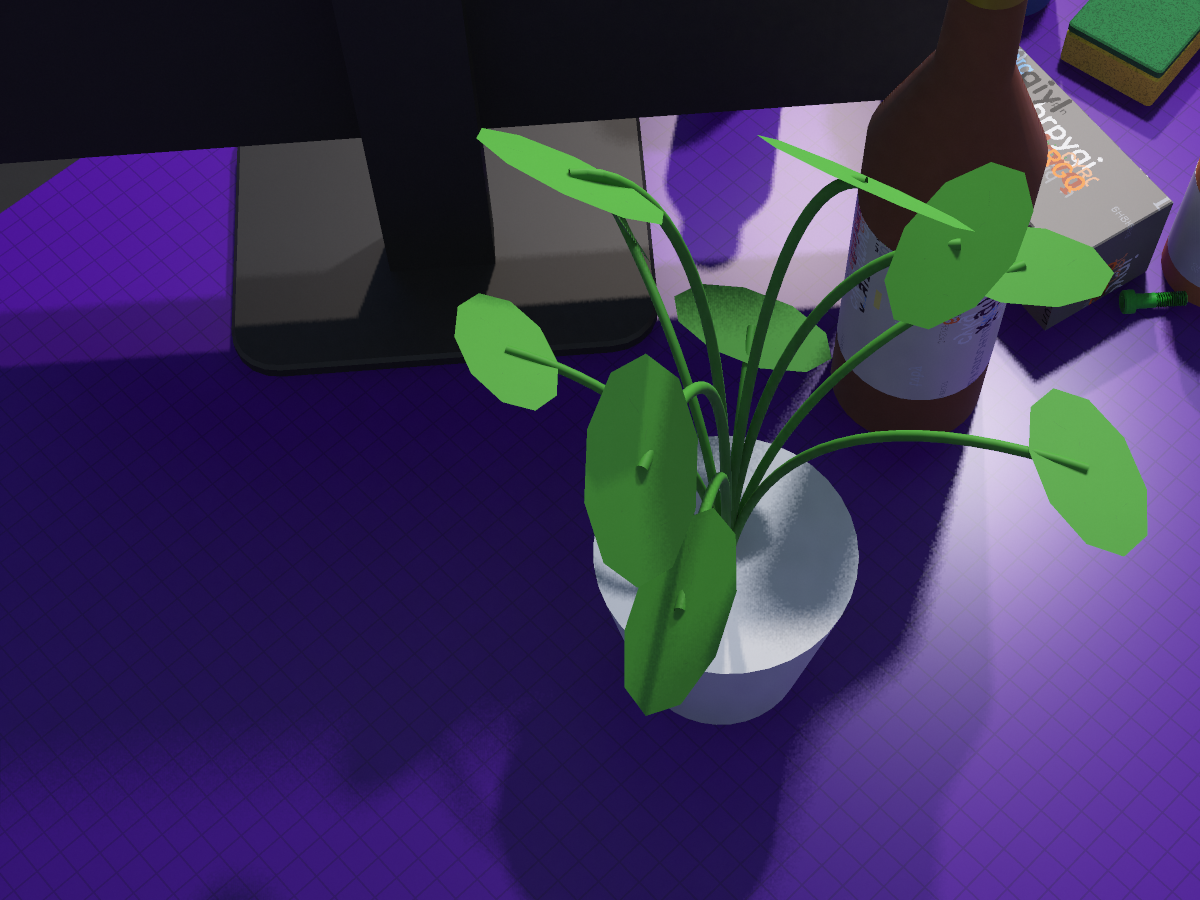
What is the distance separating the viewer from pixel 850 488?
92.3 centimetres

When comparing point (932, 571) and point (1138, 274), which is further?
point (1138, 274)

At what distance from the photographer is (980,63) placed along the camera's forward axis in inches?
28.51

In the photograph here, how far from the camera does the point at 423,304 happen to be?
971mm

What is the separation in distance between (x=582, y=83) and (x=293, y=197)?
7.53 inches

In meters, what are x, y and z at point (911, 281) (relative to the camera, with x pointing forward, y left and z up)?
(0.593, -0.098, 0.053)

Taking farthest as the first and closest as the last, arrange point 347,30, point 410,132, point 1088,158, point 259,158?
1. point 259,158
2. point 1088,158
3. point 410,132
4. point 347,30

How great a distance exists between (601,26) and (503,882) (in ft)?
1.282

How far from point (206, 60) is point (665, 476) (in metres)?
0.414

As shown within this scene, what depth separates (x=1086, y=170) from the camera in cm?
93.8

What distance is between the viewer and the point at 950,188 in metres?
0.601

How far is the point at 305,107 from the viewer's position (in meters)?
0.904

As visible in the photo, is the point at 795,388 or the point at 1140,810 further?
the point at 795,388

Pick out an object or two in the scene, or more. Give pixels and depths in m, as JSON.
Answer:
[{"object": "bolt", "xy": [1150, 300], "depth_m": 0.961}]

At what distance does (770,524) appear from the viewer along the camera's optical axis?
801mm

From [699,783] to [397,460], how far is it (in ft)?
0.733

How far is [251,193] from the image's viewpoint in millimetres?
1009

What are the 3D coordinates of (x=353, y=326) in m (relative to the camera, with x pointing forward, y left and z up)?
(0.965, 0.126, 0.063)
